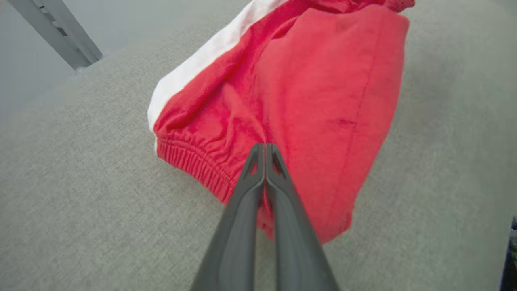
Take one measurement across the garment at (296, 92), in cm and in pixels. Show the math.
Physical size ≈ 16.2 cm
Opposite edges: (196, 52), (387, 129)
Size in the image = sqrt((387 - 196)^2 + (129 - 52)^2) = 206 px
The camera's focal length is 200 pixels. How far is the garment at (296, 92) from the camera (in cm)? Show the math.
Distance = focal length * physical size / size in the image = 200 * 16.2 / 206 = 15.7 cm
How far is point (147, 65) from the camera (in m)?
0.236
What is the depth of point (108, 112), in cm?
19.3
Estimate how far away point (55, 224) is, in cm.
13.4
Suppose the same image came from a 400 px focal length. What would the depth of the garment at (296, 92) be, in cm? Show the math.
Distance = focal length * physical size / size in the image = 400 * 16.2 / 206 = 31.5 cm
